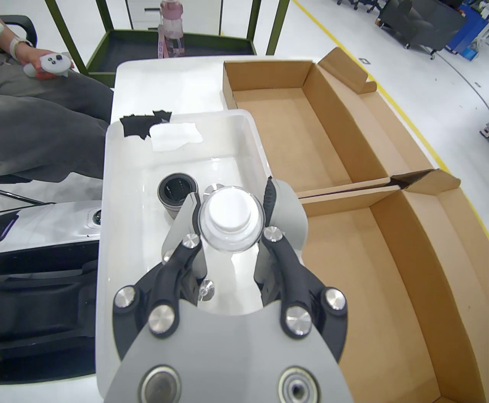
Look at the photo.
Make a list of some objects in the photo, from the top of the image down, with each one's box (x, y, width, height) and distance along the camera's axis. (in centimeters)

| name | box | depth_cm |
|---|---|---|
| pink water bottle | [158, 0, 27, 58] | 69.3 |
| white drawer cabinet | [126, 0, 96, 35] | 146.4 |
| green metal cart | [45, 0, 245, 87] | 76.4 |
| cardboard box | [223, 48, 266, 355] | 26.6 |
| white plastic bin | [96, 110, 175, 287] | 32.8 |
| black tape | [120, 110, 52, 30] | 24.8 |
| black cylindrical container | [157, 173, 41, 46] | 26.1 |

